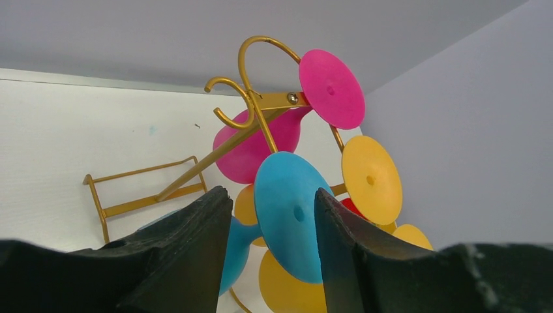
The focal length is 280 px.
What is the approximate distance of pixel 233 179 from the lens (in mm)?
338

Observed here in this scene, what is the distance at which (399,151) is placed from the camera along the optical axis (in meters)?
0.884

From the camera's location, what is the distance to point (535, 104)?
2.126 ft

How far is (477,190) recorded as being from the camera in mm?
743

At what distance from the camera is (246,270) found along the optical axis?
1.651 ft

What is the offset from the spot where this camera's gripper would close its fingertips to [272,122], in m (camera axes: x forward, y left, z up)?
(0.121, 0.002, 0.052)

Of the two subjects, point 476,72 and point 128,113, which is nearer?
point 128,113

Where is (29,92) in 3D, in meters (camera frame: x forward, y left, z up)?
(0.389, 0.349, 0.093)

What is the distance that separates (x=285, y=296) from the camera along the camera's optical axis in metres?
0.291

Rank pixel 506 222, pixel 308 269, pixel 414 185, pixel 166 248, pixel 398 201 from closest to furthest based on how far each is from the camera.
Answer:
pixel 166 248, pixel 308 269, pixel 398 201, pixel 506 222, pixel 414 185

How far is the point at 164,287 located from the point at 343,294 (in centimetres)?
4.6

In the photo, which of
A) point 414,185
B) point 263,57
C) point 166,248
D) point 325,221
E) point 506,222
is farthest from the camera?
point 414,185

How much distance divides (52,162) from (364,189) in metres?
0.405

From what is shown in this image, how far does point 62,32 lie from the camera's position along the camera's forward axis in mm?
377

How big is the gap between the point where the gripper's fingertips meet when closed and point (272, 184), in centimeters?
0.3

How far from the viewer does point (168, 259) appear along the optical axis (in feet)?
0.229

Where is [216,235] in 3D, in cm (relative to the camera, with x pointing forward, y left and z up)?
(11.6, 2.6, -3.1)

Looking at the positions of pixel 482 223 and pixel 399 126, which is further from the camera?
pixel 399 126

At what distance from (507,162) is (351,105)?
0.674 meters

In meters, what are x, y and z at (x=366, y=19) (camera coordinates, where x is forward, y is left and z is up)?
(0.531, -0.164, 0.266)

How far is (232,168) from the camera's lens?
0.322 m

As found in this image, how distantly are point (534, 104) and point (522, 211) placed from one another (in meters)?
0.256

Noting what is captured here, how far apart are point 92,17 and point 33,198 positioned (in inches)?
9.62

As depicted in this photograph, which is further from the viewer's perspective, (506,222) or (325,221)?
(506,222)

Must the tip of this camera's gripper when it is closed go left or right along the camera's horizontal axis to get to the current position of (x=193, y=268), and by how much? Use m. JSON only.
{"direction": "left", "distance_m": 0.023}

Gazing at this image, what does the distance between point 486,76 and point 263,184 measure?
2.646ft

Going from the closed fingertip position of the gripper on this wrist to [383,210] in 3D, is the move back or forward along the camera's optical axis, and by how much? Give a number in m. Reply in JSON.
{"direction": "forward", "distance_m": 0.075}
